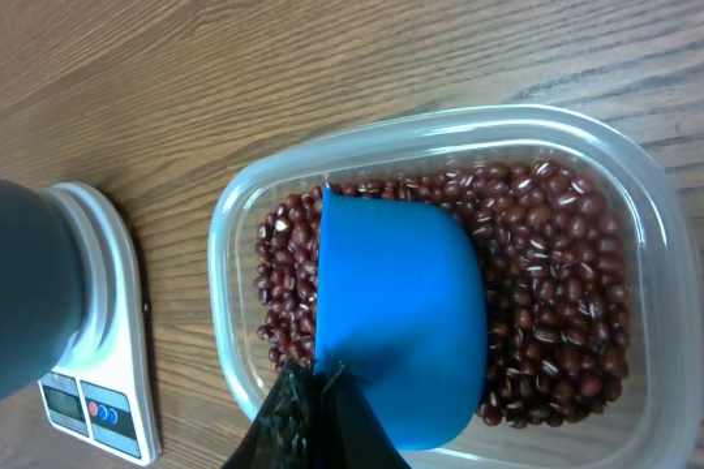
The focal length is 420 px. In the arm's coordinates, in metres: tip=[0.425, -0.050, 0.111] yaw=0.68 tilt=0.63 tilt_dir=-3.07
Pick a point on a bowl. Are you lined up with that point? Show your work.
Bowl: at (642, 434)
Going straight down, the gripper lands at: (458, 289)
Error right in the image ≈ 0.072 m
Error up in the image ≈ -0.049 m
Image right, in the arm's axes = (cos(yaw), sin(yaw)) = (cos(0.68), sin(0.68)) = (0.778, 0.629)
Image up, in the arm's axes = (-sin(yaw), cos(yaw)) = (-0.629, 0.778)
Move = error right × image right + error up × image up = 0.072 × (0.778, 0.629) + (-0.049) × (-0.629, 0.778) = (0.087, 0.007) m
Goal = tip + move = (0.425, -0.050) + (0.087, 0.007) = (0.512, -0.043) m
Distance to move = √(0.087² + 0.007²) = 0.087 m
Lined up (within 0.02 m)? 0.087 ≥ 0.02, so no
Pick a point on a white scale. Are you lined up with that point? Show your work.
White scale: at (94, 386)
Going straight down, the gripper lands at: (458, 289)
Error right in the image ≈ -0.279 m
Error up in the image ≈ -0.110 m
Image right, in the arm's axes = (cos(yaw), sin(yaw)) = (cos(0.68), sin(0.68)) = (0.778, 0.629)
Image up, in the arm's axes = (-sin(yaw), cos(yaw)) = (-0.629, 0.778)
Move = error right × image right + error up × image up = -0.279 × (0.778, 0.629) + (-0.110) × (-0.629, 0.778) = (-0.148, -0.261) m
Goal = tip + move = (0.425, -0.050) + (-0.148, -0.261) = (0.277, -0.311) m
Distance to move = √((-0.148)² + (-0.261)²) = 0.300 m
Lined up (within 0.02 m)? 0.300 ≥ 0.02, so no
